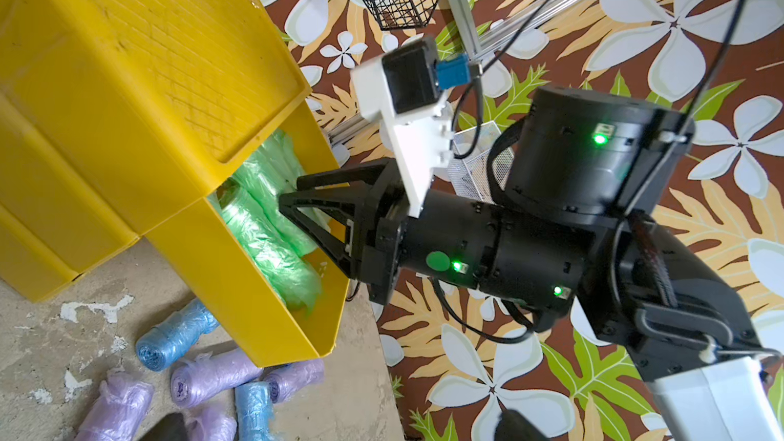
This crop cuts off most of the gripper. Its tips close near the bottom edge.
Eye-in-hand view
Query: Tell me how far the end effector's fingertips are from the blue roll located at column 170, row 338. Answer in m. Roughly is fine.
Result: 0.29 m
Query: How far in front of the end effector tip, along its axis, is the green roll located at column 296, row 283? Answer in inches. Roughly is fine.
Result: 6 in
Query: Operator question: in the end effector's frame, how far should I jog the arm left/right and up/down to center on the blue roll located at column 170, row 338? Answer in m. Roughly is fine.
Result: left by 0.17 m; down by 0.14 m
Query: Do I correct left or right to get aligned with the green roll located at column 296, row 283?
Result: left
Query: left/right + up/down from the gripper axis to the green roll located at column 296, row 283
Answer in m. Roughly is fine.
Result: left by 0.04 m; down by 0.06 m
